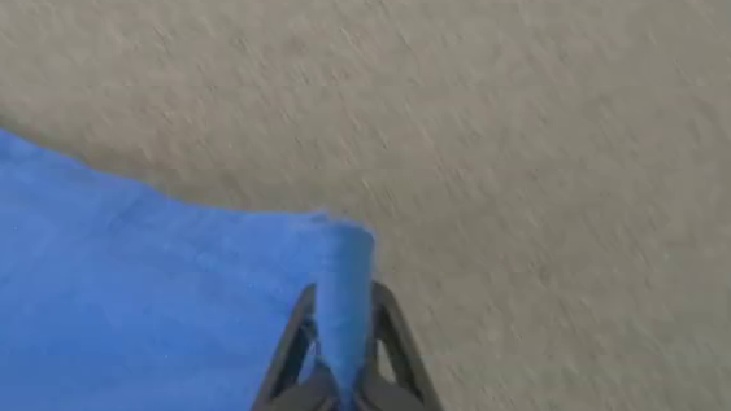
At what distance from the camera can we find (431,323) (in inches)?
8.61

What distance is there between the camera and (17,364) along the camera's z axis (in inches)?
8.26

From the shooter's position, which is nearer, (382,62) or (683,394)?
(683,394)

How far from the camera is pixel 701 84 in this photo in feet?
0.79

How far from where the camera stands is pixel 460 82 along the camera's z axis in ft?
0.83

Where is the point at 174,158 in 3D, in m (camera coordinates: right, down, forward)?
(-0.075, -0.018, 0.250)

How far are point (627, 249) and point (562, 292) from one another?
28mm

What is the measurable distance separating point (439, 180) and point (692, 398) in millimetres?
114

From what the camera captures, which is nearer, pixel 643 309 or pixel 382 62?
pixel 643 309

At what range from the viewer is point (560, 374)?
21.1cm

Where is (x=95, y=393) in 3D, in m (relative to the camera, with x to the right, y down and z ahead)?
(-0.089, 0.061, 0.200)

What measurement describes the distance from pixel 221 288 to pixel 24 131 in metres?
0.12

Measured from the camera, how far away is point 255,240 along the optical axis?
21.4 cm

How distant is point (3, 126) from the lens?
26.1 cm

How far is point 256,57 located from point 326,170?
2.35 inches

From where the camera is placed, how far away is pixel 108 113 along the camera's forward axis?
0.26 meters

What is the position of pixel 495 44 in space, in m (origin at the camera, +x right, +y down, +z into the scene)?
(0.050, -0.063, 0.258)

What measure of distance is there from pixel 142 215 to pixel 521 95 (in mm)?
148

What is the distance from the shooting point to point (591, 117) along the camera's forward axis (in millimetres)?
242

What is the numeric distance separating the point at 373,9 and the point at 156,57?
92 millimetres
